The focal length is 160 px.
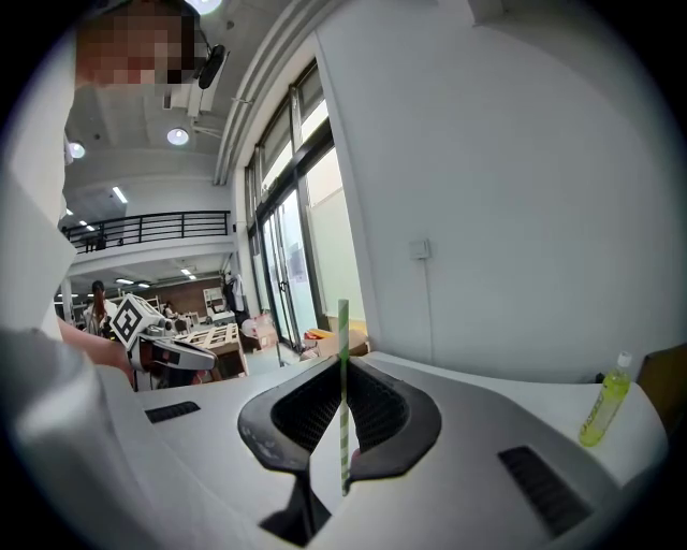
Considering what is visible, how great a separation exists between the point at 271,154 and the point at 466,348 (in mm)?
3984

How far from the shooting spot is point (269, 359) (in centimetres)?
225.9

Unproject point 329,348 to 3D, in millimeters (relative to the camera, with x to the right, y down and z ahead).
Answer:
(-85, 404, 843)

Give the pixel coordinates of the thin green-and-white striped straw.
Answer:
(345, 408)

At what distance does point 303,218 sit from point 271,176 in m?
1.803

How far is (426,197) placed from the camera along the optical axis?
0.607 metres

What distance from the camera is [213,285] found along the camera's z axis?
457.1 centimetres

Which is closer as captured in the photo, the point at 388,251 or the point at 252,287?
the point at 388,251

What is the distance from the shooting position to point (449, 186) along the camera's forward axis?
0.533 m

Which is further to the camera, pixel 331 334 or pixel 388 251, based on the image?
pixel 331 334

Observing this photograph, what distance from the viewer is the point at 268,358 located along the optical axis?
7.536ft

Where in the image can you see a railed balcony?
(149, 228)

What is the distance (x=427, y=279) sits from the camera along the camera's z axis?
0.654m

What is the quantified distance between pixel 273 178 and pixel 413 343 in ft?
10.648

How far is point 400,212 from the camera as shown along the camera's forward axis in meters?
0.704

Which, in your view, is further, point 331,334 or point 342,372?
point 331,334

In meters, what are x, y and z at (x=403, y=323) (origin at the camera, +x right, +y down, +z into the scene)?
(0.291, 0.243, 0.761)

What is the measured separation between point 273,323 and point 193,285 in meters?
3.887

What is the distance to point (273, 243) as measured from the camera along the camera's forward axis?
8.037ft
